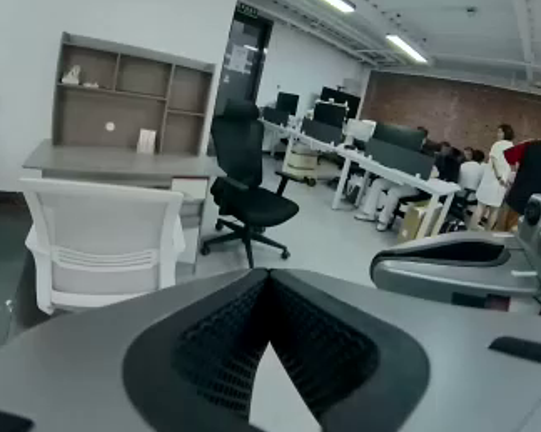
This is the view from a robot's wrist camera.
Q: The chair @ 97,239 closer than the desk @ 114,160? Write 1 for yes and 0 for no.
A: 1
Q: Which is more close to camera, the spot at pixel 316,25 or the spot at pixel 358,92?
A: It's the spot at pixel 316,25.
Q: How far is the spot at pixel 232,120 from me, looking through this camera? Roughly is fine.
A: It's about 183 centimetres away.
Q: How far are the desk @ 114,160 and the chair @ 97,239 from each other? Roughly is fine.
A: Roughly 60 centimetres in a straight line.
